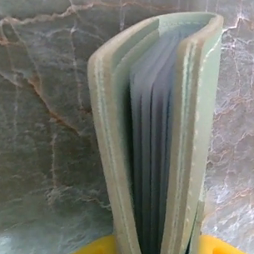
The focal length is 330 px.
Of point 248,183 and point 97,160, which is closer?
point 97,160

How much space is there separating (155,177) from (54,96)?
0.040m

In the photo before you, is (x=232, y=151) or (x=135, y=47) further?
(x=232, y=151)

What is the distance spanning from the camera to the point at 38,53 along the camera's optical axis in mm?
87

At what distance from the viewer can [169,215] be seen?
0.065 meters

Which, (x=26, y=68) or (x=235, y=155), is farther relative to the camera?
(x=235, y=155)

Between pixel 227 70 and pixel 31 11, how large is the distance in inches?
3.44

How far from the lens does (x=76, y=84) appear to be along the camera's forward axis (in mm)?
96

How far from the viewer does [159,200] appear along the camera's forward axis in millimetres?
72

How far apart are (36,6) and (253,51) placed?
10.3 cm

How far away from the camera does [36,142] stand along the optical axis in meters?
0.094

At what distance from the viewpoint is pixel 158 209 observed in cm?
7.3

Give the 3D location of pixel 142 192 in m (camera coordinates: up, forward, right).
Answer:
(-0.015, 0.072, 0.003)

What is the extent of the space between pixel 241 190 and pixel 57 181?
0.389 feet

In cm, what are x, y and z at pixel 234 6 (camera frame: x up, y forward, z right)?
(4.8, 12.9, 4.3)

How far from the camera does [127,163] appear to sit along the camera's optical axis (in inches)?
2.70

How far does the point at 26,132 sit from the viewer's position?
0.299ft
